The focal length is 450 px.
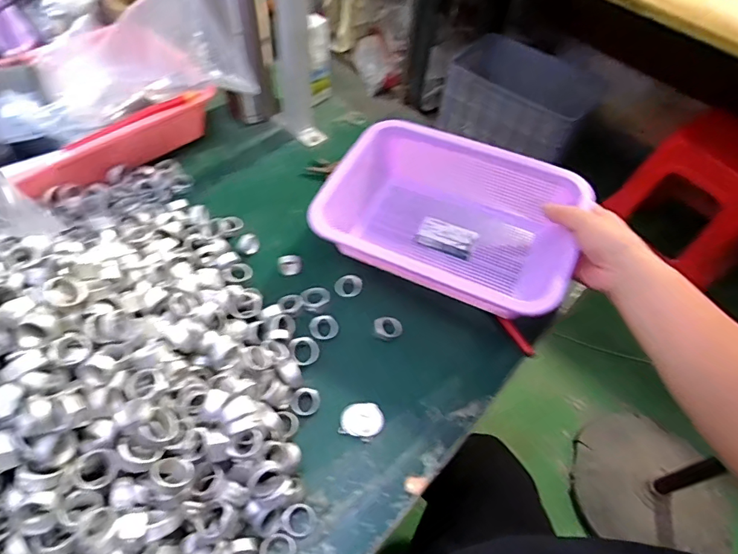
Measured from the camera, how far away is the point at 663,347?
39.4cm

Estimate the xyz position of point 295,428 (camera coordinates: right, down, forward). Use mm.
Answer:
(-66, 137, 413)

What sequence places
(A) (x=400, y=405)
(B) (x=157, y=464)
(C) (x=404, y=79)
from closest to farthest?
(B) (x=157, y=464)
(A) (x=400, y=405)
(C) (x=404, y=79)

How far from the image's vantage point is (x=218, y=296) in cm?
45.4

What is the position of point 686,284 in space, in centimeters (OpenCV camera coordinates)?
(27.5, 0.7, 39.2)

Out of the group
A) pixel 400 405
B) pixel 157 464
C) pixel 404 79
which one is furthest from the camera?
pixel 404 79

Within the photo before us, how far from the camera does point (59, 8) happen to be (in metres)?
0.598

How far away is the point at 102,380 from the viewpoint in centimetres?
34.5

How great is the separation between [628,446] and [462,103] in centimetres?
122.2

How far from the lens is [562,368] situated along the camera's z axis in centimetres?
128.4

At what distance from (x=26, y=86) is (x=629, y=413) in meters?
1.423

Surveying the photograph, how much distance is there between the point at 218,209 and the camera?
1.881 ft

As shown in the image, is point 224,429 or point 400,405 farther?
point 400,405

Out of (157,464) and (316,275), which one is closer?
(157,464)

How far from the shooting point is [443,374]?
46.3 cm

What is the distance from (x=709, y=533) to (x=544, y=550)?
109.6cm

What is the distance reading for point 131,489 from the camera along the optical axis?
1.067ft

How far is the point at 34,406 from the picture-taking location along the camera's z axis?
11.64 inches

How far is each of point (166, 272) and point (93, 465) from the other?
185 mm

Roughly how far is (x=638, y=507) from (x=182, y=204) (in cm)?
117.7

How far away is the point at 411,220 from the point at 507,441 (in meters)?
0.878

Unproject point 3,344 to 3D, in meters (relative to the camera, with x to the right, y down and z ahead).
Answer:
(-0.261, 0.048, 0.325)

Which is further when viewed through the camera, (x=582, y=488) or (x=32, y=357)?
(x=582, y=488)
